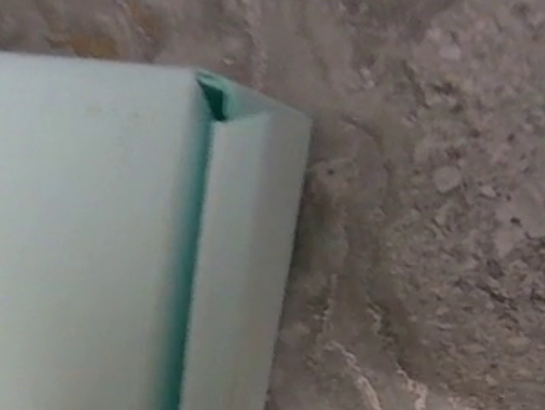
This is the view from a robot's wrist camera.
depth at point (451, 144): 11.7 cm.
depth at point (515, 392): 11.7 cm.
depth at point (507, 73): 11.5 cm.
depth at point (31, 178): 8.9 cm.
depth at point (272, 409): 12.7 cm.
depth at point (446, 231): 11.8 cm.
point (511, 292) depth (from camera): 11.6 cm.
